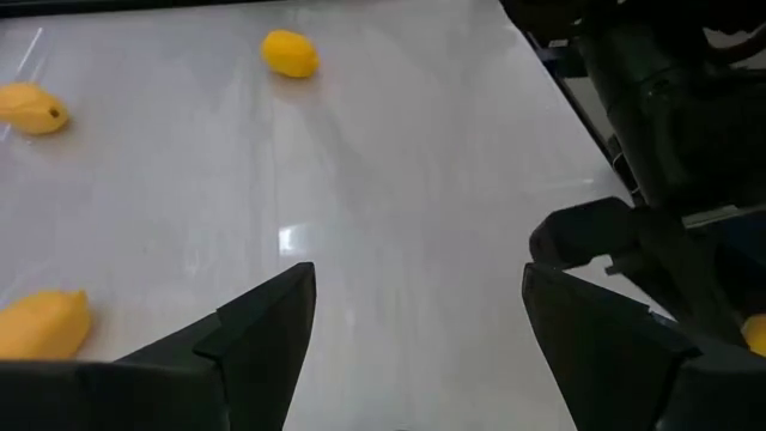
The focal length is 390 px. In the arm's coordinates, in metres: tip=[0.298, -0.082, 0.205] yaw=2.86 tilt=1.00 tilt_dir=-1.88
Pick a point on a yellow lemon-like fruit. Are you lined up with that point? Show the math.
Yellow lemon-like fruit: pixel (289, 53)
Going straight down, the gripper lands at: (389, 423)
Error right in the picture ≈ -0.119 m
Error up in the picture ≈ 0.377 m
Picture right, in the arm's axes = (cos(yaw), sin(yaw)) = (cos(2.86), sin(2.86)) = (-0.961, 0.278)
Picture up, in the arm's axes = (-sin(yaw), cos(yaw)) = (-0.278, -0.961)
Move = error right * picture right + error up * picture up = -0.119 * (-0.961, 0.278) + 0.377 * (-0.278, -0.961) = (0.010, -0.395) m
New position = tip + move = (0.298, -0.082) + (0.010, -0.395) = (0.308, -0.477) m
Distance to move = sqrt(0.010^2 + (-0.395)^2) = 0.395 m
Lined up (within 0.02 m)? 0.395 >= 0.02, so no
